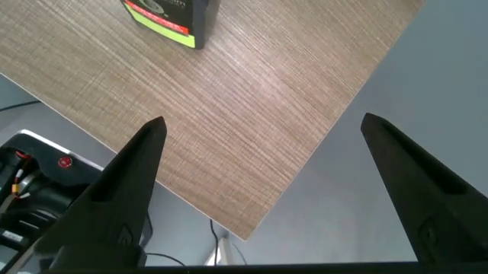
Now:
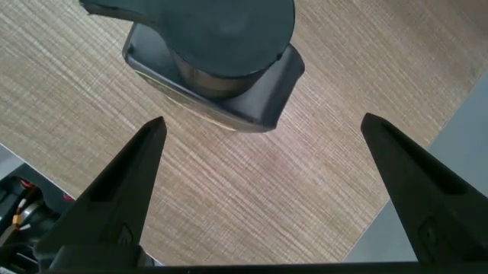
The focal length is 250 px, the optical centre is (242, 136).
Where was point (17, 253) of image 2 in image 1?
[19, 221]
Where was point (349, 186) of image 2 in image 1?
[305, 101]
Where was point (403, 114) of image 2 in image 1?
[353, 35]
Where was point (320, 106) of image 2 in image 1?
[275, 28]
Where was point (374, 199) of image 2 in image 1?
[329, 113]
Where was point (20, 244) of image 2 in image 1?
[21, 211]
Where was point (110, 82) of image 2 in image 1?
[82, 7]
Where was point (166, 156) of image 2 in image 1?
[138, 74]
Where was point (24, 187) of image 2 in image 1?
[20, 158]
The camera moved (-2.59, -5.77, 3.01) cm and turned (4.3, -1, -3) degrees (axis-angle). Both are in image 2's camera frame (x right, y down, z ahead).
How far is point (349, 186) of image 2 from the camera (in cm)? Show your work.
In image 1: (305, 101)
Lens distortion: small
With the camera's turn undone = (305, 101) rotated by (-4.3, 1, 3) degrees = (310, 123)
Parallax in y = 123 − 186 = -63 px
Pixels from centre = 123 − 136 = -13 px
Depth = (focal length × move down − pixels from centre × move ahead) / parallax = (250 × (-5.77) − (-13) × 3.01) / (-63) = (-1442.5 − (-39.13)) / (-63) = -1403.37 / (-63) = 22.3 cm
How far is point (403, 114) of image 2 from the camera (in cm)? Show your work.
In image 1: (353, 35)
Lens distortion: small
With the camera's turn undone = (353, 35) rotated by (-4.3, 1, 3) degrees = (360, 61)
Parallax in y = 61 − 114 = -53 px
Pixels from centre = 61 − 136 = -75 px
Depth = (focal length × move down − pixels from centre × move ahead) / parallax = (250 × (-5.77) − (-75) × 3.01) / (-53) = (-1442.5 − (-225.75)) / (-53) = -1216.75 / (-53) = 23.0 cm
